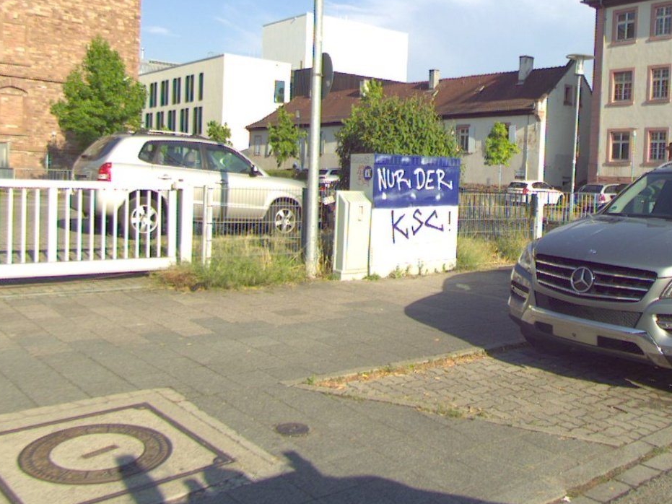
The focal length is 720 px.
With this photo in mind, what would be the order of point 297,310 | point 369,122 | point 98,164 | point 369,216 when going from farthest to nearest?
point 369,122 → point 98,164 → point 369,216 → point 297,310

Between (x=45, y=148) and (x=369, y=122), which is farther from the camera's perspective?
(x=45, y=148)

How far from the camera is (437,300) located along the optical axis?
26.7 ft

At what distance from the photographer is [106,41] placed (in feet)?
120

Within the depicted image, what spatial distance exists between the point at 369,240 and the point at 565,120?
128 feet

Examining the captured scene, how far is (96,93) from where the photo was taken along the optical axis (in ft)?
118

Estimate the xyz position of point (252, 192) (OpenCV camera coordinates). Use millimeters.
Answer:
(-1449, -1017, 12649)

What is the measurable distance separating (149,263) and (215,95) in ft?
243

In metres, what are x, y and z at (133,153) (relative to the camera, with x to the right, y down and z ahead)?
(-3.18, -1.50, 11.51)

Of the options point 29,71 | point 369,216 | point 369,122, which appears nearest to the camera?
point 369,216

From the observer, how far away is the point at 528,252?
625cm

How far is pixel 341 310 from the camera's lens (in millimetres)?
7415

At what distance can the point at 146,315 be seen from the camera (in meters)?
6.91

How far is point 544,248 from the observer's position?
5709 millimetres

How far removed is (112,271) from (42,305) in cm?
136

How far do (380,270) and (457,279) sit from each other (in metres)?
1.05

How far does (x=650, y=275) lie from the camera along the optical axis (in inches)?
193

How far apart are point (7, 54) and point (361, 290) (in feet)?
127

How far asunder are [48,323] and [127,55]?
41.1m

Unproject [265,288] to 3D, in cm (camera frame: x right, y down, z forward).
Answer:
(-81, 40, 847)

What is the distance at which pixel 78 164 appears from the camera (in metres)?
12.0

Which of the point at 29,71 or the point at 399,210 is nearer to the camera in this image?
the point at 399,210

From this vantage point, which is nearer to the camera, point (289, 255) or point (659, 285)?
point (659, 285)
